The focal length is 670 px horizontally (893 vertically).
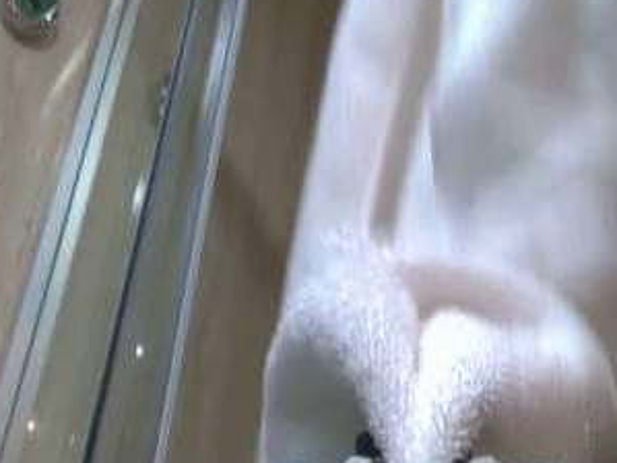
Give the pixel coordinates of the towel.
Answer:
(492, 137)

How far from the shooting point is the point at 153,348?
24.43 inches

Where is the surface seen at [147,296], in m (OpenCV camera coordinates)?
(-0.149, 0.045, 0.647)

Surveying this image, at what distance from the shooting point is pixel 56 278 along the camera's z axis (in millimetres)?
992

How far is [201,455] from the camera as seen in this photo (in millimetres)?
1089

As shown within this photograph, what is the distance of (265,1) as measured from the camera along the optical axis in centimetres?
146.5

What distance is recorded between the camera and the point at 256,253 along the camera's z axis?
1262mm

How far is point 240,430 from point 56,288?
347mm

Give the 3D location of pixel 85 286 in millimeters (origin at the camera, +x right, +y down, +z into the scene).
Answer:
(-319, 59, 1007)

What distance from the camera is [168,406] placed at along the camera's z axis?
1.937 feet

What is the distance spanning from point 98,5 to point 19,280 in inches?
16.08

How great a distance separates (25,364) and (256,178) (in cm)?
51.1

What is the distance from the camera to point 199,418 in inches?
43.58

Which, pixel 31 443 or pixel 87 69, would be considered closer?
pixel 31 443

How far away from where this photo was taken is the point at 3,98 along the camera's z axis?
106.6 cm

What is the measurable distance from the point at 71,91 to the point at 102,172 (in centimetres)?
13.1
